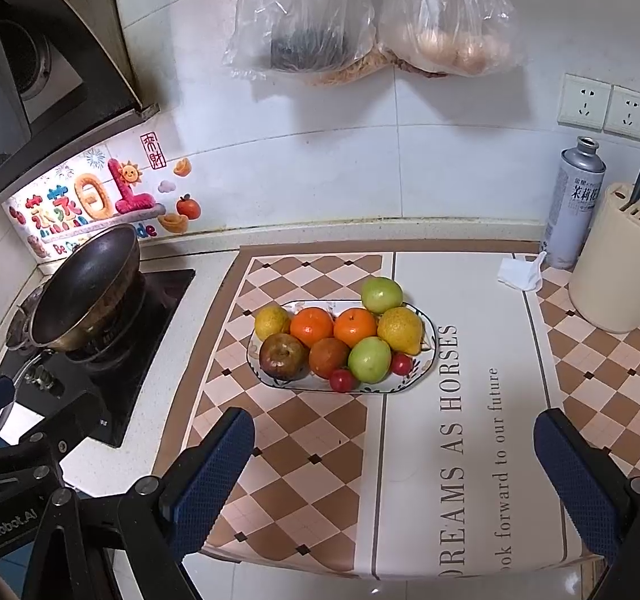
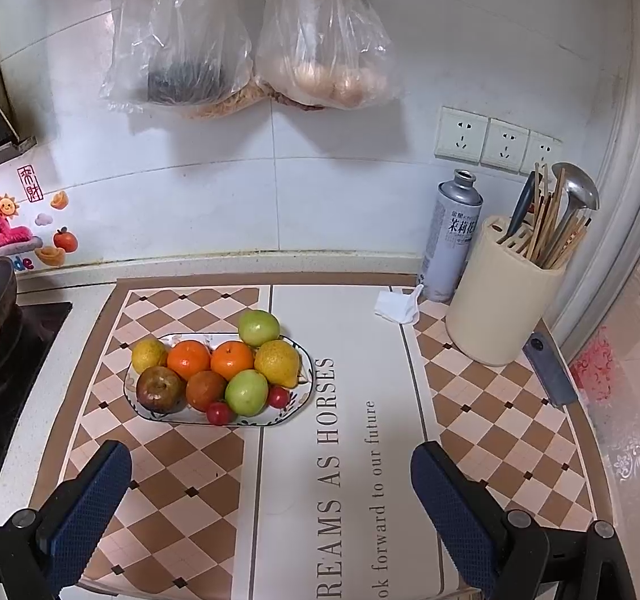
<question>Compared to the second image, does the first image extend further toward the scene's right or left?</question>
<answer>left</answer>
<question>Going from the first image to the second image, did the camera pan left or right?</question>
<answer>right</answer>
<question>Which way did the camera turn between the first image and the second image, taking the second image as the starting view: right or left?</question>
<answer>left</answer>
